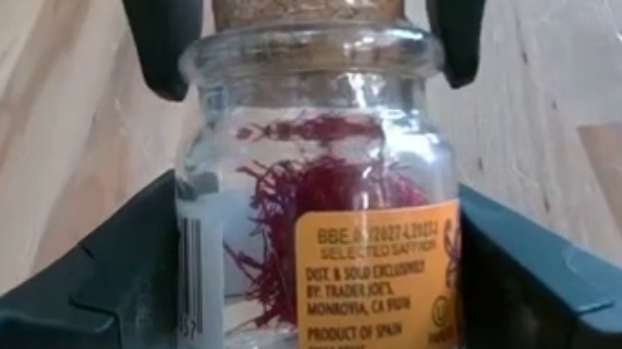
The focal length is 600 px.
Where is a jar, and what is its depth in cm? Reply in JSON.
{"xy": [320, 207], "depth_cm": 7.0}
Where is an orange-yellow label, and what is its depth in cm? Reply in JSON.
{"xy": [376, 254], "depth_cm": 6.9}
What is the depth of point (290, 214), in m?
0.071
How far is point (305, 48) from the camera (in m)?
0.076
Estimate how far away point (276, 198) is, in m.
0.072
